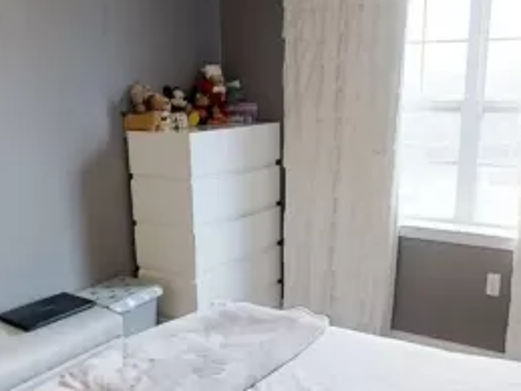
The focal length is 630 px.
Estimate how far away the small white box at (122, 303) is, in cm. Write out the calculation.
Edge pixels: (79, 292), (162, 292)
True size: about 39.5 cm
Size in pixels = 162 - 79 = 83 px
Distance = focal length * true size / size in pixels = 630 * 39.5 / 83 = 299.8 cm
